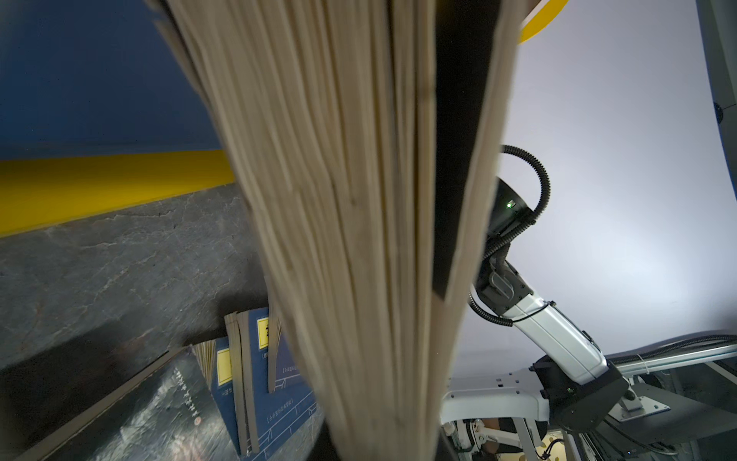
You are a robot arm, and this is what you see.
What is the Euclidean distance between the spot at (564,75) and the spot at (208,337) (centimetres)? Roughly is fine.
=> 84 centimetres
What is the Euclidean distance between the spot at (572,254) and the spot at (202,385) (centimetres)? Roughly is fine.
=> 80 centimetres
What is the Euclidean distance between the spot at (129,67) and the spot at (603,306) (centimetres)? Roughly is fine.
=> 96 centimetres
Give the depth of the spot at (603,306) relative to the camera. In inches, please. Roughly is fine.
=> 27 inches
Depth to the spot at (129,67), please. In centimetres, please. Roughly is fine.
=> 14 centimetres
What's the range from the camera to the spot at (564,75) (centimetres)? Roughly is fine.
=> 61 centimetres
